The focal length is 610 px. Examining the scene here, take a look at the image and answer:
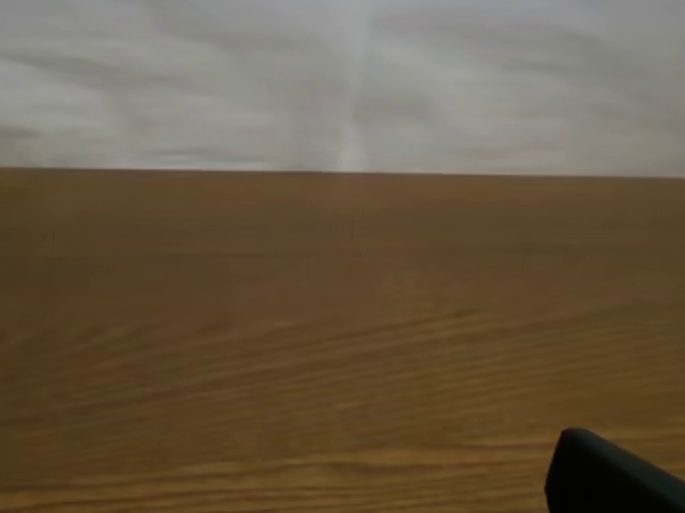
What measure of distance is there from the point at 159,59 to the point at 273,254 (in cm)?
22.9

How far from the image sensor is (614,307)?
21.21 inches

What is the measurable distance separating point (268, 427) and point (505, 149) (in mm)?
516

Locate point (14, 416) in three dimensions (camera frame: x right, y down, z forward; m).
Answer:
(-0.179, 0.088, 0.312)

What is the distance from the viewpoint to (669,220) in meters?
0.726

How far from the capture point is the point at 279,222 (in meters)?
0.562

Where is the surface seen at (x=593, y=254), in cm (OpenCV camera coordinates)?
(23.4, -0.2, 62.0)

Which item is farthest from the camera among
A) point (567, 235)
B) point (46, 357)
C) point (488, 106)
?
point (488, 106)

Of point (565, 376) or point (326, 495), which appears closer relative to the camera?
point (326, 495)

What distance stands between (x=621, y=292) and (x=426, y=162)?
0.256 meters

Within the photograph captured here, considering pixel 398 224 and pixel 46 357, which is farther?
pixel 398 224

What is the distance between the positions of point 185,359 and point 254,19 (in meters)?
0.355

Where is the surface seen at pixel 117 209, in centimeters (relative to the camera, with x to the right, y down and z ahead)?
(-20.4, -4.3, 53.0)

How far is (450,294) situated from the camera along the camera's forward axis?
1.669ft

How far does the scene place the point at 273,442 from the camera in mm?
338

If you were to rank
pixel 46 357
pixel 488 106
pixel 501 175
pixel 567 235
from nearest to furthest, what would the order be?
pixel 46 357 < pixel 567 235 < pixel 488 106 < pixel 501 175

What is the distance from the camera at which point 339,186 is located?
65.5cm

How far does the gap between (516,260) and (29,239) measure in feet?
1.391

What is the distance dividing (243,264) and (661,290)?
0.368 m

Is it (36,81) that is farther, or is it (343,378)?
(36,81)

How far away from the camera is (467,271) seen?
0.545 meters

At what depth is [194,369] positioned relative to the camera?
374 mm

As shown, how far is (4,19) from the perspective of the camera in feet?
1.639
